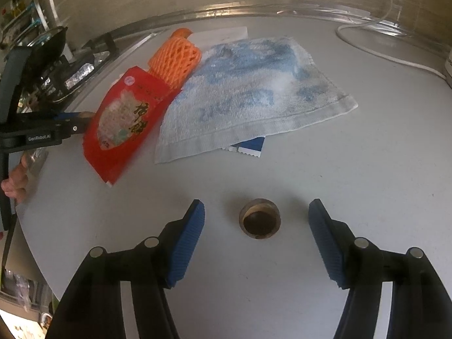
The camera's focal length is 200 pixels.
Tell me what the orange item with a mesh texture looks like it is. It looks like a piece of orange foam netting, like the sleeves used to protect fruit.
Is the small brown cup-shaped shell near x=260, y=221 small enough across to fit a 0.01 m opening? no
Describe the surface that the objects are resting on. They are on a smooth, plain light-grey tabletop with a curved edge.
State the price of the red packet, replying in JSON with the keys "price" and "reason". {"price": null, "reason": "The price of the red packet can't be told from the photo."}
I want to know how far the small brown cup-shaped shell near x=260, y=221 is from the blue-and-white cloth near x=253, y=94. 0.106 m
